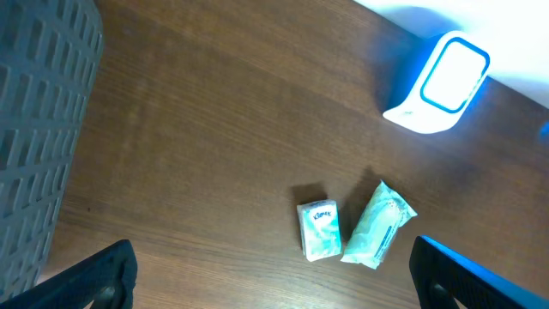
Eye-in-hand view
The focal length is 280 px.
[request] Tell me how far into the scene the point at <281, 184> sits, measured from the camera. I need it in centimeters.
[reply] 39.8 centimeters.
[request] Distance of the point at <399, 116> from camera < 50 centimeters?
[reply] Yes.
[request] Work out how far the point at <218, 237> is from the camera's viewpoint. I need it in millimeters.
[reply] 380 millimeters.
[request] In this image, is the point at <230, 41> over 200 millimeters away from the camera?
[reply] Yes.
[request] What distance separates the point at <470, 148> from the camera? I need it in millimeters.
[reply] 473 millimeters.
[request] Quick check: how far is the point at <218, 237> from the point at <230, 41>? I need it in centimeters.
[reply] 26.5 centimeters.
